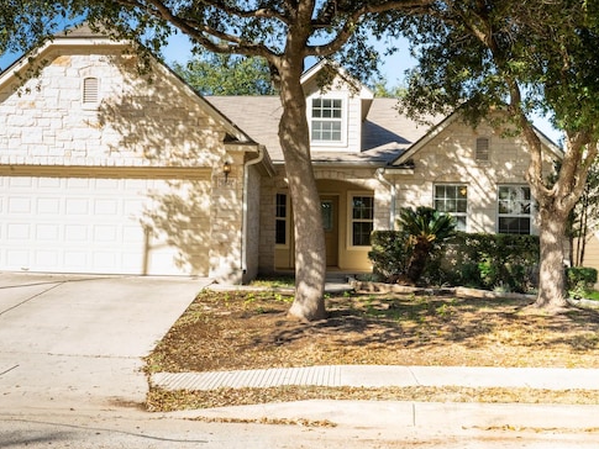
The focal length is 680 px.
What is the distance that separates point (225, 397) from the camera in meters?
7.61

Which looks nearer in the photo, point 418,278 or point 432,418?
point 432,418

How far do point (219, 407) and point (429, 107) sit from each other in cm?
1012

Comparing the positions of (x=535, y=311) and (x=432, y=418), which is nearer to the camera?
(x=432, y=418)

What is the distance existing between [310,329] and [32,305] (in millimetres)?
5301

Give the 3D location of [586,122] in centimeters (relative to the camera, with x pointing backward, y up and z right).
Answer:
(-1002, 151, 423)

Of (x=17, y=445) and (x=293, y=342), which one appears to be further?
(x=293, y=342)

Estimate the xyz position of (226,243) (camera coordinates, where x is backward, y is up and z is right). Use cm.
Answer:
(-1516, -43, -164)

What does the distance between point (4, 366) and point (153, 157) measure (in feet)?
24.3

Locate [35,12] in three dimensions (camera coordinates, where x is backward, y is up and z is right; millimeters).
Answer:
(-11695, 3715, -4636)

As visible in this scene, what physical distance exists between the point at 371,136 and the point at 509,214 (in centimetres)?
499

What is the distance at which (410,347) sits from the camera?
10.0 m

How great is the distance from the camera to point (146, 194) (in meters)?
15.7

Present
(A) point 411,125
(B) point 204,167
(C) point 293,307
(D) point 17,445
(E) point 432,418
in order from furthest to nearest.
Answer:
(A) point 411,125 → (B) point 204,167 → (C) point 293,307 → (E) point 432,418 → (D) point 17,445

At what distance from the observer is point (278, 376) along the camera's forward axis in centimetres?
845

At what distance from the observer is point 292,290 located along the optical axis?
14.7 meters

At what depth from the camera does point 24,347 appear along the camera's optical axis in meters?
9.87

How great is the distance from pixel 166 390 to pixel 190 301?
504 centimetres

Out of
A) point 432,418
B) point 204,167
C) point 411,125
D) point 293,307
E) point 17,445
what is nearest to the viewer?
point 17,445

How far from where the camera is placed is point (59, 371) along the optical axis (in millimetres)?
8697

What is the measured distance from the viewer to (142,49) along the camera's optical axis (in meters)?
13.0

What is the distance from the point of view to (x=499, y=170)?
60.2 ft

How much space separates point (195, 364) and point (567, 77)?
7.13m
